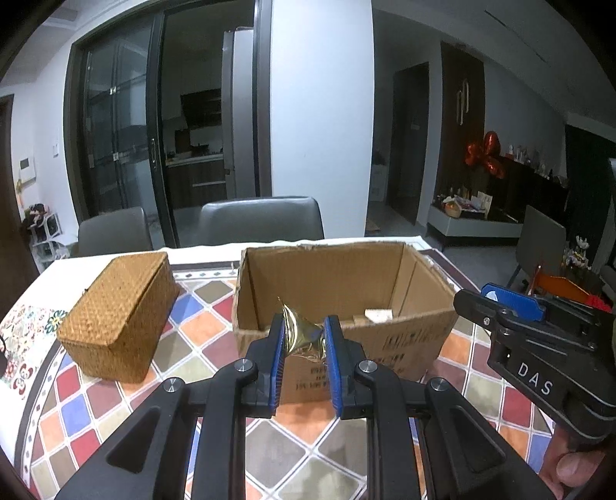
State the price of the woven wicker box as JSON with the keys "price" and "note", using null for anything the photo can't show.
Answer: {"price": null, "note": "can't tell from the photo"}
I'd like the distance from the camera to the crumpled gold foil wrapper near <302, 337>.
Answer: The camera depth at the crumpled gold foil wrapper near <302, 337> is 11.2 cm.
Less than 60 cm from the camera: is that where the lidded wicker basket near <115, 314> is?
Answer: yep
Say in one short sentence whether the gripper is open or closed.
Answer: The gripper is partly open, with its fingers apart on either side of a shiny gold item.
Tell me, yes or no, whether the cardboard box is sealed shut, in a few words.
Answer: No, its top is open.
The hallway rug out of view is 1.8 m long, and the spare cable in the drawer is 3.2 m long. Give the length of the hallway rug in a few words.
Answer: 1.8 m long
